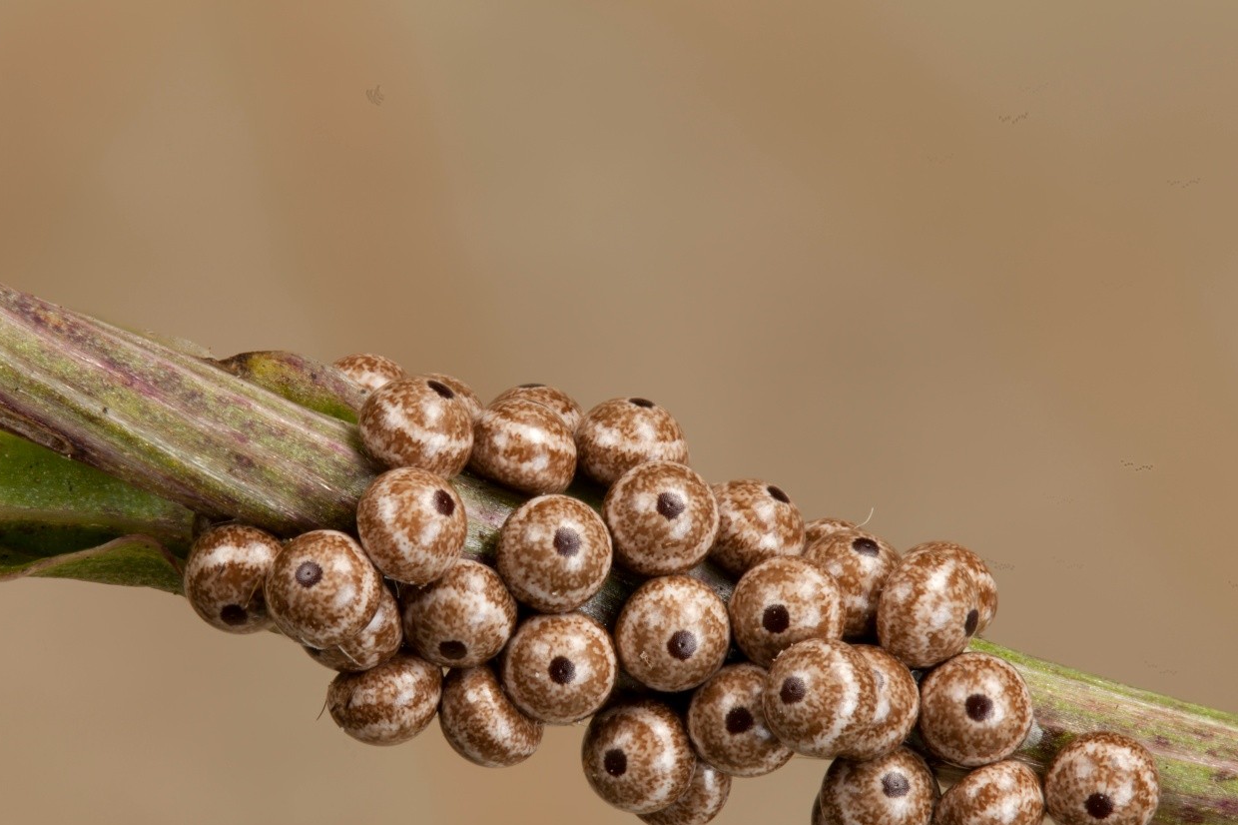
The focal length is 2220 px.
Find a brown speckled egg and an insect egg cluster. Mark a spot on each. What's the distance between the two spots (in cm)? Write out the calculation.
Brown speckled egg: at (928, 606), depth ≈ 3.3 cm
Insect egg cluster: at (676, 630), depth ≈ 3.3 cm
Difference across the image ≈ 0.4 cm
Depth difference = 3.3 - 3.3 = 0.0 cm
Straight-line distance = √(difference across the image² + depth difference²) = √(0.4² + 0.0²) = 0.4 cm
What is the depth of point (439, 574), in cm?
3.2
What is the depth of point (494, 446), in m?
0.03
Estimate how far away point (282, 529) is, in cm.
3.3
